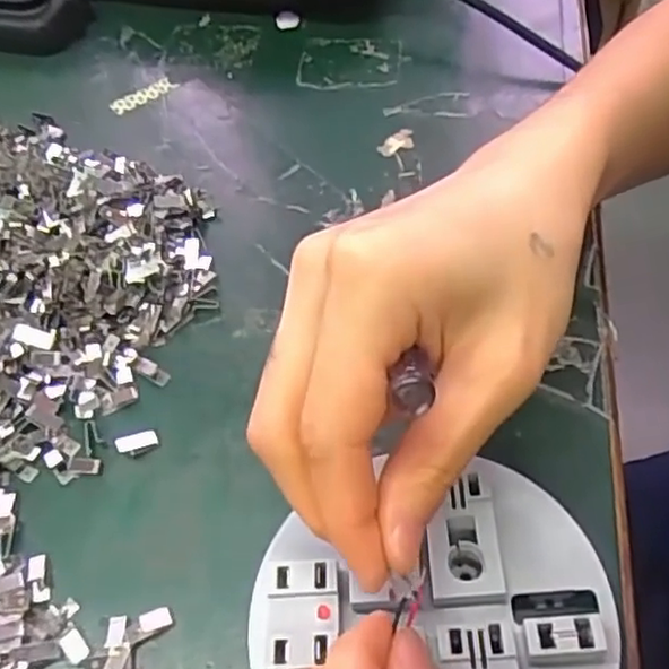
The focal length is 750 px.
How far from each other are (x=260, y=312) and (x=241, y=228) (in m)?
0.05

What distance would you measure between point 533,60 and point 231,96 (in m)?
0.16

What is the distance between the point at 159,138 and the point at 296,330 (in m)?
0.24

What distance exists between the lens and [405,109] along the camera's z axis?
1.233 ft

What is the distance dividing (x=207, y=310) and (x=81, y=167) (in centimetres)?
10.5

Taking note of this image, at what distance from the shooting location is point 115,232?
0.33m

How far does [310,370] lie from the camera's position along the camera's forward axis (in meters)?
0.18

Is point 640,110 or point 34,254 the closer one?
point 640,110

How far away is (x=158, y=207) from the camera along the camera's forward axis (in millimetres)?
338

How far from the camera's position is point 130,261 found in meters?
0.32

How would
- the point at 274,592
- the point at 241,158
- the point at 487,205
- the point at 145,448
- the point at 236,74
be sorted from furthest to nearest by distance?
the point at 236,74 > the point at 241,158 > the point at 145,448 > the point at 274,592 > the point at 487,205

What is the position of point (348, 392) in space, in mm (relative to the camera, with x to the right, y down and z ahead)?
(3, 13, 174)

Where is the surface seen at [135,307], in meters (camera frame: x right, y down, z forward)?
(-0.081, -0.012, 0.311)

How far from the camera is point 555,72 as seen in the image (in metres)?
0.38

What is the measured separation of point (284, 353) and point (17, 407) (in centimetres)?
14.8

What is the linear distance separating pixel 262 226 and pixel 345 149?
61 mm

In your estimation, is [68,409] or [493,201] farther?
[68,409]

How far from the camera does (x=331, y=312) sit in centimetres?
17.7

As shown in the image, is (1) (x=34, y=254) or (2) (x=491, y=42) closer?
(1) (x=34, y=254)

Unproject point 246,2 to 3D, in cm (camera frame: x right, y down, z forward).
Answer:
(-5.2, -19.7, 43.5)

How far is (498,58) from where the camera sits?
0.40 m

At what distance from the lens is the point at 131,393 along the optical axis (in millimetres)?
294

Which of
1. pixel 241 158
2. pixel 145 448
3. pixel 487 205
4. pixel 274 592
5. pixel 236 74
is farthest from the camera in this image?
pixel 236 74
